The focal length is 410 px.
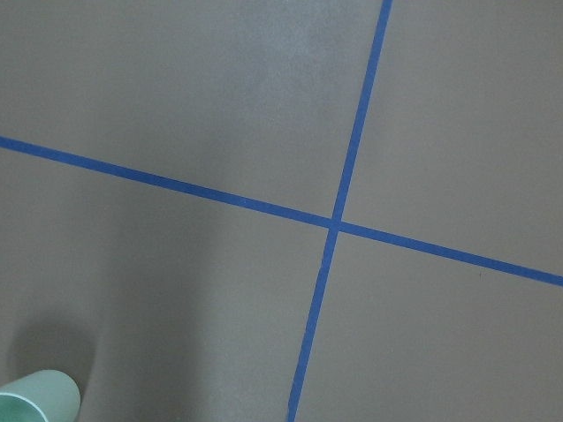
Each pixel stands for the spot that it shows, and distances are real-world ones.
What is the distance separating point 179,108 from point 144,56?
0.062m

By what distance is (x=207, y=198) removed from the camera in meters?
0.406

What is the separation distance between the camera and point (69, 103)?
397 mm

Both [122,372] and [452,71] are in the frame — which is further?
[452,71]

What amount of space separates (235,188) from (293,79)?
0.420ft

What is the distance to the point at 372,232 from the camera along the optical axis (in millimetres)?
421

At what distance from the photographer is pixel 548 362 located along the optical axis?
43.3 cm

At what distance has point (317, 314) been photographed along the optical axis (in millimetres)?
411

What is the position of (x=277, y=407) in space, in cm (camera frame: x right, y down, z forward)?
(-0.3, 19.4, 40.2)

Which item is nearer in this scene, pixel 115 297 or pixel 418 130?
pixel 115 297

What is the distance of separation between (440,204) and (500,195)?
0.068m

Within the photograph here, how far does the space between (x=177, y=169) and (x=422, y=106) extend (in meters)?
0.265

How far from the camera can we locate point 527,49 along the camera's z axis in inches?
17.68

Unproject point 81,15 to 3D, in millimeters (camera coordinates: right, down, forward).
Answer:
(-199, -195, 403)

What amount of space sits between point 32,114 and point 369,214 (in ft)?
1.142

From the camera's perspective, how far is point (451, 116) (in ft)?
1.431

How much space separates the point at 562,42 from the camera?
1.488ft

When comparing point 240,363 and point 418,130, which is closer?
point 240,363

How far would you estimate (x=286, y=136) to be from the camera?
16.43 inches

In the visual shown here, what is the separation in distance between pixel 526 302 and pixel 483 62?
0.263 metres

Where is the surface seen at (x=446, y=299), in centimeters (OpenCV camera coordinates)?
(17.2, 9.3, 42.5)
